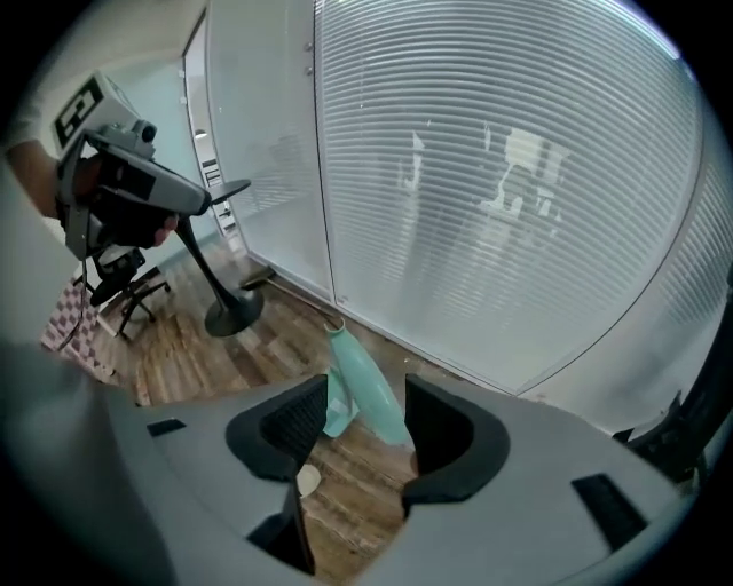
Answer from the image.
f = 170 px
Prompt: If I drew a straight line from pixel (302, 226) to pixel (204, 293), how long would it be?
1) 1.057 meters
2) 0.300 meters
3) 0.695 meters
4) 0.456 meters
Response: 1) 1.057 meters

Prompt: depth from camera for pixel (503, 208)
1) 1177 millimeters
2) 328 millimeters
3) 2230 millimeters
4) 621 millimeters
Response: 2) 328 millimeters

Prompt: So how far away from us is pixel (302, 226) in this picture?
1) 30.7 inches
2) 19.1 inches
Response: 1) 30.7 inches

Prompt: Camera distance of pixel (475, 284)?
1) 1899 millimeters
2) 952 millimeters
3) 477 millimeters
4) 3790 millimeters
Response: 3) 477 millimeters

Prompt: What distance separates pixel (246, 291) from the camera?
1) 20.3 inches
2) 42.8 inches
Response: 2) 42.8 inches

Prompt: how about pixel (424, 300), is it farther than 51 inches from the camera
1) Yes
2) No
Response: 2) No

